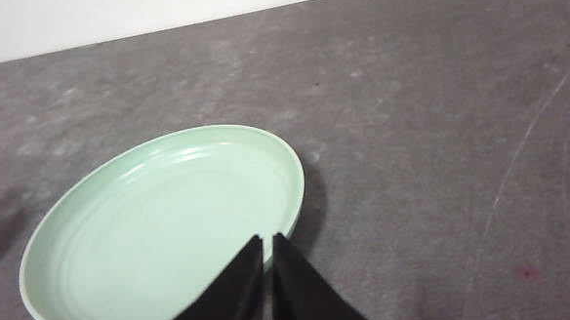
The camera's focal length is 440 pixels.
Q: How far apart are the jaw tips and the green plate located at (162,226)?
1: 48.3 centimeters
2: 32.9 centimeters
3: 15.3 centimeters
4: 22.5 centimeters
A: 4
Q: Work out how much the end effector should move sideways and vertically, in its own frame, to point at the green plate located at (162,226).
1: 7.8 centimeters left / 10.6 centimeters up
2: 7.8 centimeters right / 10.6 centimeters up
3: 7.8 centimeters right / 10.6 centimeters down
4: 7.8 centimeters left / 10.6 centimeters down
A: 4
